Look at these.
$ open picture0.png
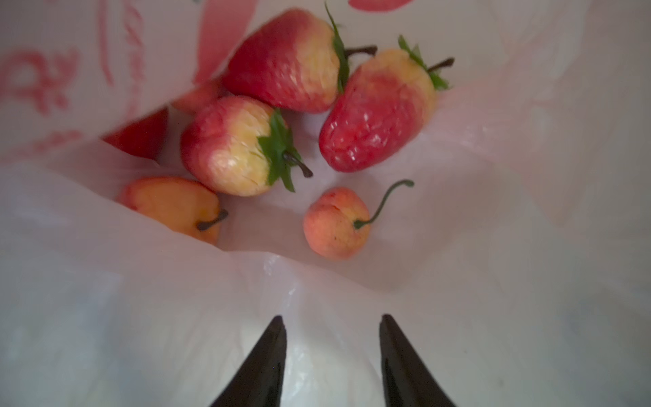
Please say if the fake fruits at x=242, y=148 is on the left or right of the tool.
left
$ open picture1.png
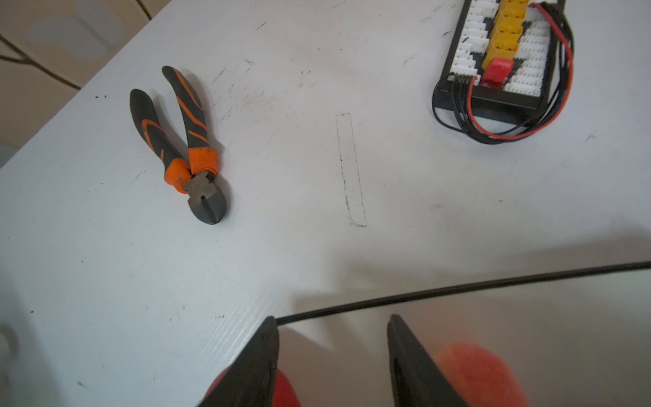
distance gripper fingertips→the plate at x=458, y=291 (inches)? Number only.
3.1
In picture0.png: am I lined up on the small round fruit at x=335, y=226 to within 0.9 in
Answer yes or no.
Yes
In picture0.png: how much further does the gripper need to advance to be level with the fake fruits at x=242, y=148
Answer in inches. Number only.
2.4
